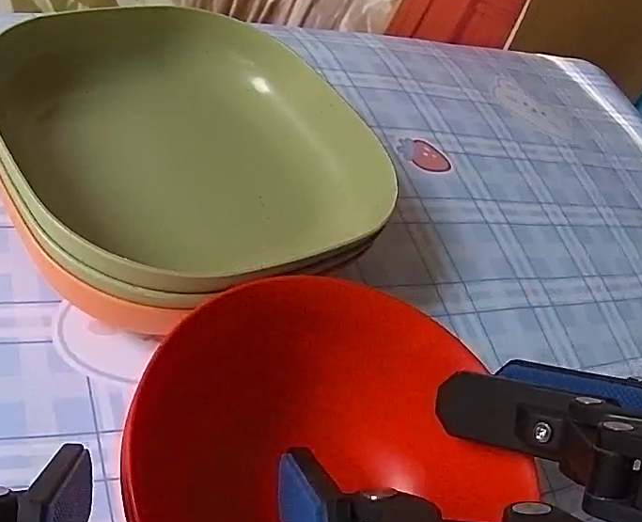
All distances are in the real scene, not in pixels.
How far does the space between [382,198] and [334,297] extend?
2.38 inches

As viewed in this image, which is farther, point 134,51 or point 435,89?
point 435,89

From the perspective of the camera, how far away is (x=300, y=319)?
200 millimetres

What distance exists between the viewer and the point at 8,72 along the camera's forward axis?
237mm

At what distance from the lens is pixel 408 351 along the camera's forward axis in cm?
21.0

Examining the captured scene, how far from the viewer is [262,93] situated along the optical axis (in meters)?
0.297

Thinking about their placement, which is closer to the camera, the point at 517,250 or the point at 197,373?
the point at 197,373

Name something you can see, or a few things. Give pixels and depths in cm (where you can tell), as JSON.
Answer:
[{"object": "plates", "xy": [185, 149], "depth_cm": 27.1}, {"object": "red bowls", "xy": [289, 412]}]

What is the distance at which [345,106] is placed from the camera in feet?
0.925

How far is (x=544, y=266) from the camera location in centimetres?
31.8

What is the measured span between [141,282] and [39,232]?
0.035 m

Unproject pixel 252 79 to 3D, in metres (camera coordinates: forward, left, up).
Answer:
(0.298, 0.028, 0.078)

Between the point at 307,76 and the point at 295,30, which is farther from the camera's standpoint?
the point at 295,30

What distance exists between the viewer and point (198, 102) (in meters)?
0.289

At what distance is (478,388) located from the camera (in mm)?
200

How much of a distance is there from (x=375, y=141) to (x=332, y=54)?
0.476 feet

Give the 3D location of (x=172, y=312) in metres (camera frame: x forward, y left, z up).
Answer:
(0.203, 0.043, -0.015)

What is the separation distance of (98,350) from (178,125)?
0.329 ft
